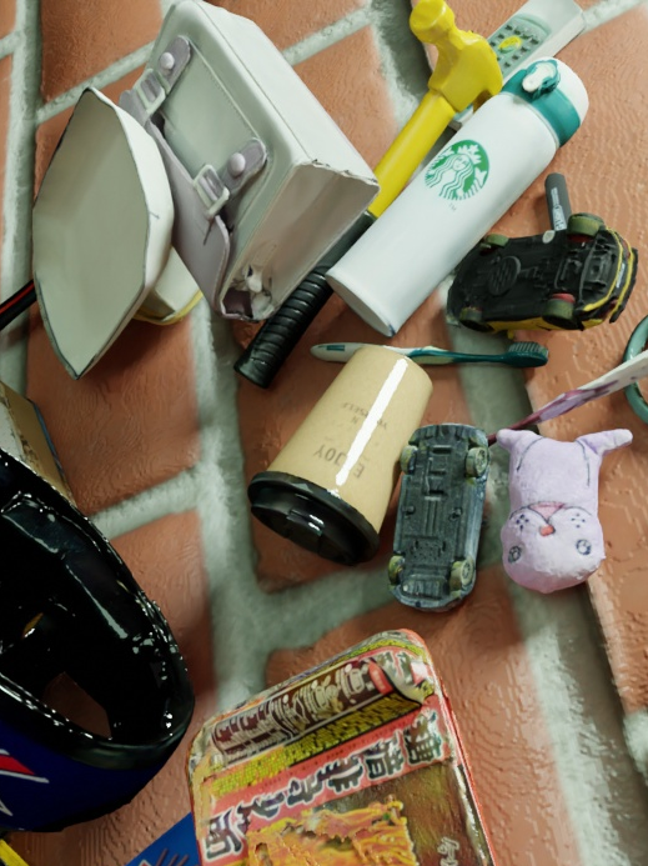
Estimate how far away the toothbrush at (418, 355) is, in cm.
80.7
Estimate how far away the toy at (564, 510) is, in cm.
68.0
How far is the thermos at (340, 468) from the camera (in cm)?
74.8
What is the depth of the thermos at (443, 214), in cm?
82.3
